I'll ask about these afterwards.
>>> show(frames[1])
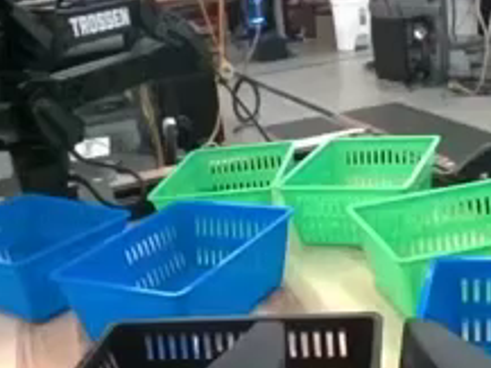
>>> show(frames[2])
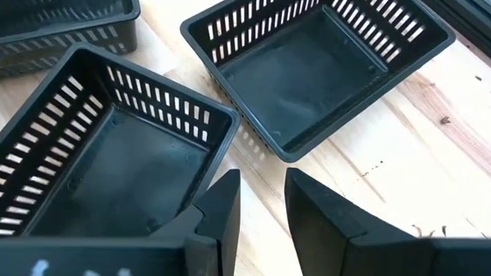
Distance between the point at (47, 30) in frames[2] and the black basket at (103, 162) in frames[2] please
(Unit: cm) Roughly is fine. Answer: 10
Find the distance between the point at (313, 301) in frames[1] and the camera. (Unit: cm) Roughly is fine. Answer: 56
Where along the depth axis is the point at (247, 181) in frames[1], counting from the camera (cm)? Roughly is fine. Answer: 77
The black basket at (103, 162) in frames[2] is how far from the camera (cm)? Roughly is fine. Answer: 21
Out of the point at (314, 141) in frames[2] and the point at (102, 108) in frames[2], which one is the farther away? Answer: point at (102, 108) in frames[2]
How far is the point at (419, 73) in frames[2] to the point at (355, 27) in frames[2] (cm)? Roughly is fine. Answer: 7
